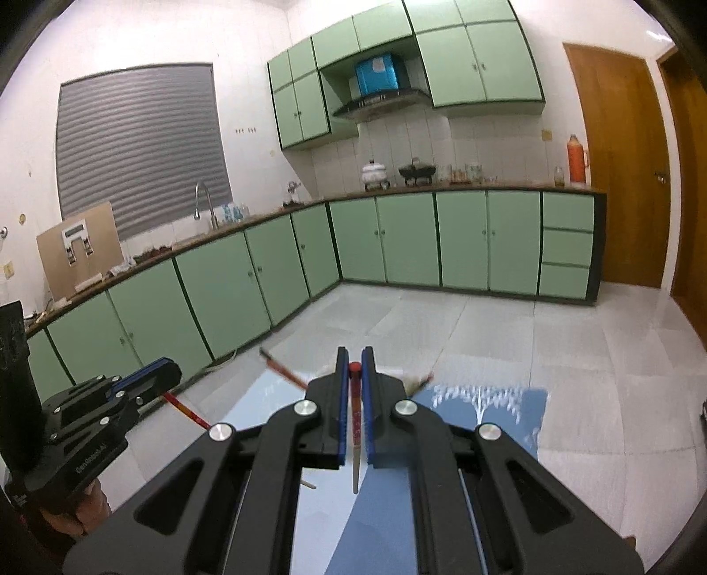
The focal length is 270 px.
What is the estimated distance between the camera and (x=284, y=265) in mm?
1904

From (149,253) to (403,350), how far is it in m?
1.56

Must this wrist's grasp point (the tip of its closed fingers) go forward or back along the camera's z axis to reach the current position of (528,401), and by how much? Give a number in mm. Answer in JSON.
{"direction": "forward", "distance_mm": 272}

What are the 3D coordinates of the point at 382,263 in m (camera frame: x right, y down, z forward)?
(0.225, -0.207, 2.196)

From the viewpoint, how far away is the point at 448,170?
1696 millimetres

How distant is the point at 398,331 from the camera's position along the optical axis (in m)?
1.63

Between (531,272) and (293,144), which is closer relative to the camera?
(531,272)

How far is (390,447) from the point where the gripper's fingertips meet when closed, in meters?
0.07

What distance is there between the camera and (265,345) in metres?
1.72

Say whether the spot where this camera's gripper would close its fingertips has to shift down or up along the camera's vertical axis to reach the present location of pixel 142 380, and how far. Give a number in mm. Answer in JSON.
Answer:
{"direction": "down", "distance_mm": 24}

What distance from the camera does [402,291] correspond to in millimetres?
2132

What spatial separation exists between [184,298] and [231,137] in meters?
1.52

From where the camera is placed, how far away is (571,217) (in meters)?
1.23

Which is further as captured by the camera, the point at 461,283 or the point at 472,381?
the point at 461,283

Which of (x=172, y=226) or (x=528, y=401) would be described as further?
(x=172, y=226)

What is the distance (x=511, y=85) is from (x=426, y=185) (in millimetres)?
1006

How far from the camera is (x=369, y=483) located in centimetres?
32.9

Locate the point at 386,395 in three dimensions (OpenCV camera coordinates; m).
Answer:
(0.011, 0.037, 0.088)

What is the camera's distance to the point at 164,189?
1551 mm

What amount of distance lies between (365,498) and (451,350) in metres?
1.18

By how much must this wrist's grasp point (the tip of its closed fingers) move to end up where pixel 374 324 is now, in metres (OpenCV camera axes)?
(0.131, 0.195, 1.630)

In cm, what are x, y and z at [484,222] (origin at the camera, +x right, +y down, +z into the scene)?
(85.3, -43.6, 159.5)

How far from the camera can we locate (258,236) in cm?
168.4

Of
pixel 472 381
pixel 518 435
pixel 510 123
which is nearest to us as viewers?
pixel 518 435

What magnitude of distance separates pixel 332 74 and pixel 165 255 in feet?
6.90

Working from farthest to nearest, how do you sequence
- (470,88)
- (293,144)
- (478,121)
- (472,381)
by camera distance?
(293,144) → (478,121) → (470,88) → (472,381)

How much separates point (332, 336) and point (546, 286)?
1.48 metres
